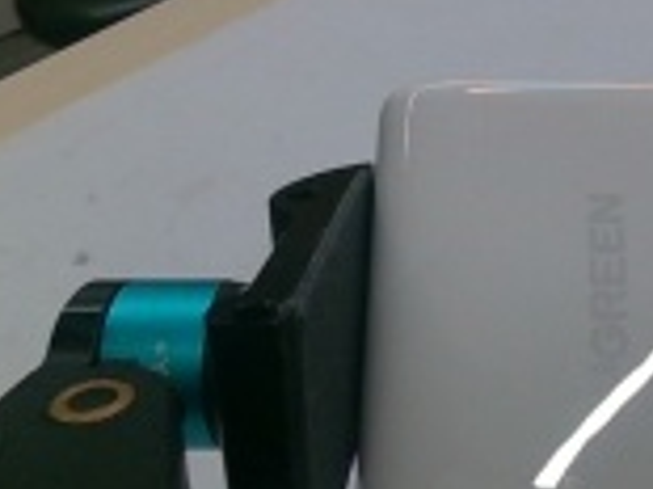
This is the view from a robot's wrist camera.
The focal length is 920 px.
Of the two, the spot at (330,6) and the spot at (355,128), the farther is the spot at (330,6).
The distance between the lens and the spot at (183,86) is 40.1 cm.
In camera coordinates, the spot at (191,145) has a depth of 36.8 cm.
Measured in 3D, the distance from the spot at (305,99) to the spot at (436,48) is 6.0 cm.
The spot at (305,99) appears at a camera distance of 37.8 cm.
